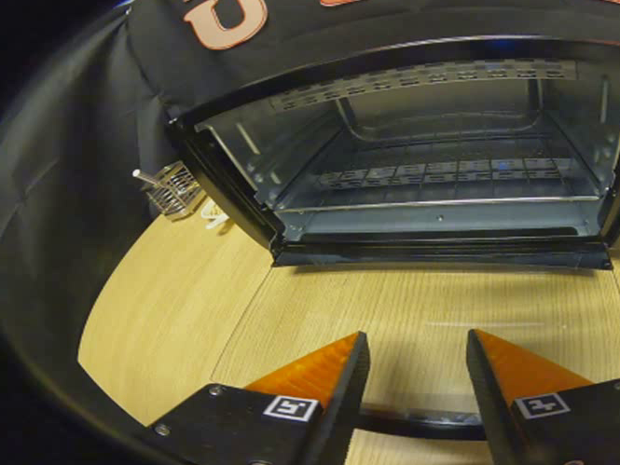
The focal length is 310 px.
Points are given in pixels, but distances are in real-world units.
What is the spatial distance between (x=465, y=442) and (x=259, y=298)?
9.07 inches

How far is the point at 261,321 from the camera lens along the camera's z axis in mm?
276

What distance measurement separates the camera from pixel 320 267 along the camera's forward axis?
27.9cm

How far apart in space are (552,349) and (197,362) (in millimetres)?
315

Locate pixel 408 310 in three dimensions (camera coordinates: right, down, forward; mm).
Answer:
(67, 64, 201)

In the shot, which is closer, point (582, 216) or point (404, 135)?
point (582, 216)

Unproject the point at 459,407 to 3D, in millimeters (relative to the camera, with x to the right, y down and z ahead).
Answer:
(77, 121, 136)

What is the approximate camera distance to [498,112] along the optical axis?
0.272 meters

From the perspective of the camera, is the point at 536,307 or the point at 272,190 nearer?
the point at 536,307

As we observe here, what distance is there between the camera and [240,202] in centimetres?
23.7

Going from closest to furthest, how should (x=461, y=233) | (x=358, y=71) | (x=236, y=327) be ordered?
1. (x=358, y=71)
2. (x=461, y=233)
3. (x=236, y=327)

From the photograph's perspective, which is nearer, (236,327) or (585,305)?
(585,305)

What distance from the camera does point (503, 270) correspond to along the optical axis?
17.8 cm

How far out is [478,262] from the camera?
18.0cm

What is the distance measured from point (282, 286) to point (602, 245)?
271 mm

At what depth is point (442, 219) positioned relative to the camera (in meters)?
0.219

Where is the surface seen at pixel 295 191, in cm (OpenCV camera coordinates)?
(-1.5, -4.2, 28.1)

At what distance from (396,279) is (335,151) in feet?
0.644

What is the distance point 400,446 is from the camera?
0.138 metres

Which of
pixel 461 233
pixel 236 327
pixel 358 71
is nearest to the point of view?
pixel 358 71

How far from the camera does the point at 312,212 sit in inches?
11.42

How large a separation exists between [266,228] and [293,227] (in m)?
0.027

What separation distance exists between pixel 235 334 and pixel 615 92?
35.5cm
